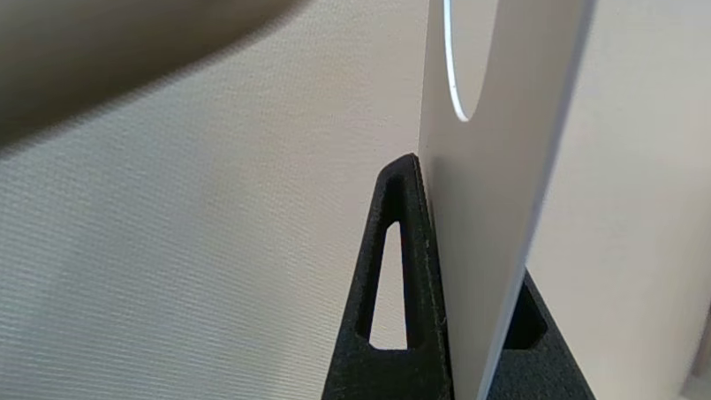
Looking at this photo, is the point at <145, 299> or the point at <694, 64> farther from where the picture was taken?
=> The point at <694, 64>
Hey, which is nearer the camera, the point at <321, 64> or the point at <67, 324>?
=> The point at <67, 324>
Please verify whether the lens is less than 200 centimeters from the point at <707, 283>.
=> Yes
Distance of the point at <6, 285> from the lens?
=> Approximately 16.9 centimeters
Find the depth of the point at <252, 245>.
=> Approximately 22.5 centimeters
